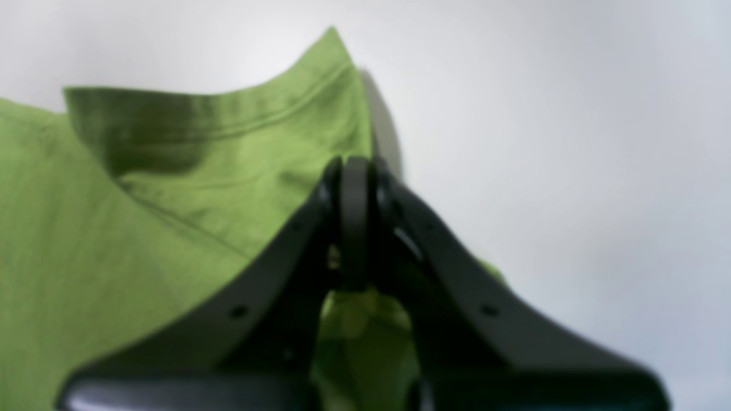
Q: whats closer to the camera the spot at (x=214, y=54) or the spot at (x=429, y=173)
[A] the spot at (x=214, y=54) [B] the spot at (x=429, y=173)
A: B
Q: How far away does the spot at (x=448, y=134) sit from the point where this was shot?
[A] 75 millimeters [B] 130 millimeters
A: B
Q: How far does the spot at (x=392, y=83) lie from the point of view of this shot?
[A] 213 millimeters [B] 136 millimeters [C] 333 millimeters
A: B
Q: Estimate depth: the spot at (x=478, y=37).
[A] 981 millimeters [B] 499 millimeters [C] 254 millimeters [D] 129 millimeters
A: D
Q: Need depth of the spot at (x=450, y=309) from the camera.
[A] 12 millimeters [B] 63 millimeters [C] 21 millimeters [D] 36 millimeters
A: B
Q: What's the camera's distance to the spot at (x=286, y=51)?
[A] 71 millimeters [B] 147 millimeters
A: B
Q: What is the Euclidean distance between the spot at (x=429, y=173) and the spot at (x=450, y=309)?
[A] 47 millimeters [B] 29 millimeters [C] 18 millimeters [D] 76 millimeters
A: D
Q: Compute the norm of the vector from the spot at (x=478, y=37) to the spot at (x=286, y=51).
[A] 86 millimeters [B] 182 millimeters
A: A
